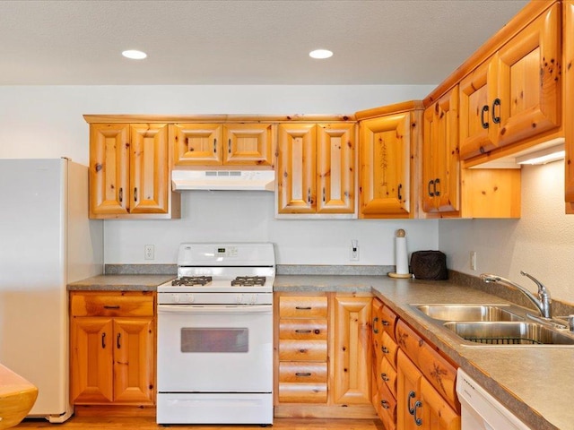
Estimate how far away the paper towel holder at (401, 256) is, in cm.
322.2
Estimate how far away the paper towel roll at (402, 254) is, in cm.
319.5
